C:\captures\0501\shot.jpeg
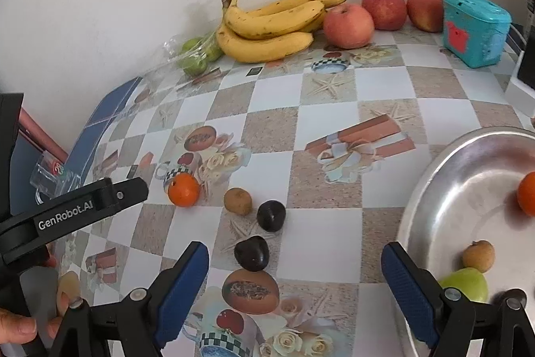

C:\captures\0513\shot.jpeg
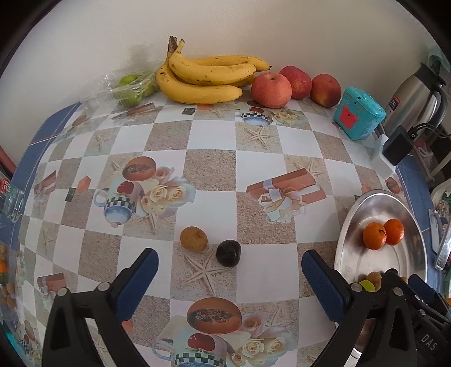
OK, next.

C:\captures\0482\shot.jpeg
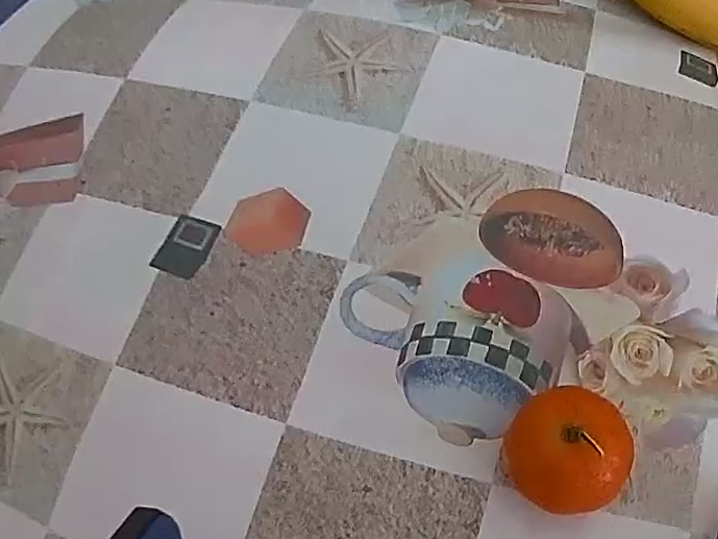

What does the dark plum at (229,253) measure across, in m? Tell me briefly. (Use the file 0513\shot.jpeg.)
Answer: The dark plum at (229,253) has a width of 0.023 m.
